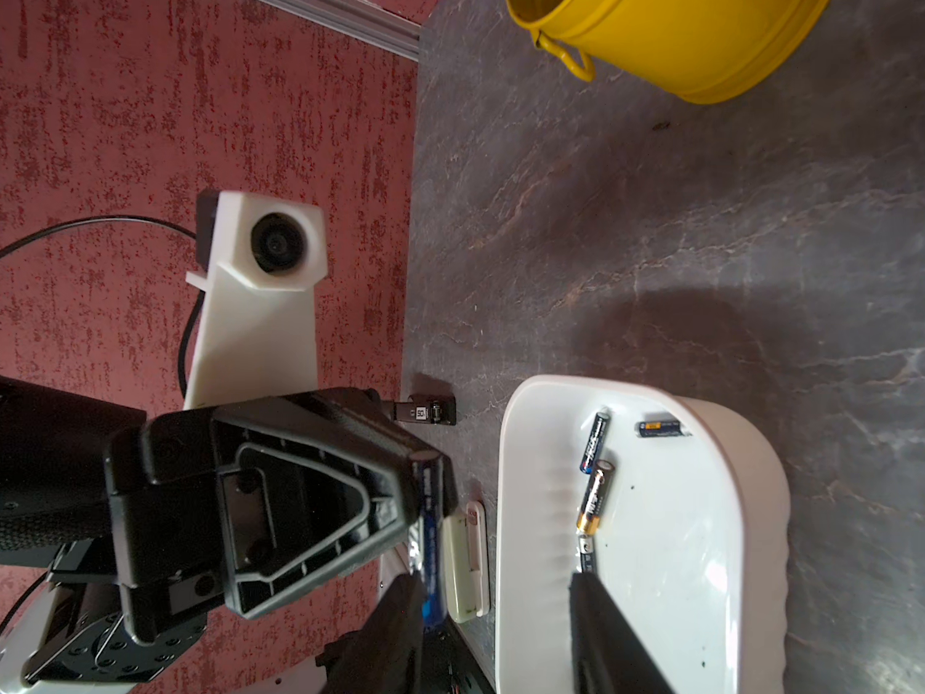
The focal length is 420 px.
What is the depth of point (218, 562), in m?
0.14
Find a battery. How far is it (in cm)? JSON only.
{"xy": [596, 439], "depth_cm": 28.6}
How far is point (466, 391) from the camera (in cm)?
47.6
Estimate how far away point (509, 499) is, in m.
0.29
